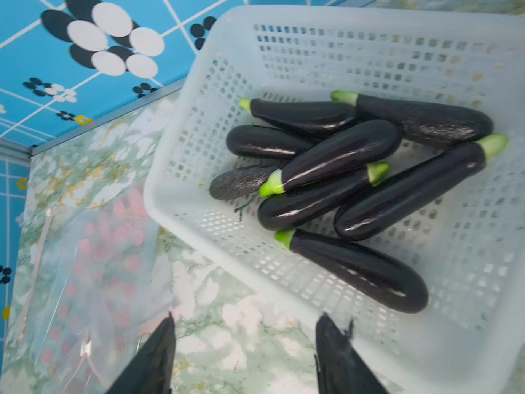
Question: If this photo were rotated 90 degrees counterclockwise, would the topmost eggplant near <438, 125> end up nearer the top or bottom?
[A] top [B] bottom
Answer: A

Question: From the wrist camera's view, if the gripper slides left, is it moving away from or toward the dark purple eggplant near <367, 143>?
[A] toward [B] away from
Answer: B

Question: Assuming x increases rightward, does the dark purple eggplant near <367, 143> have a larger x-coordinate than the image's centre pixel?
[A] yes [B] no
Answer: A

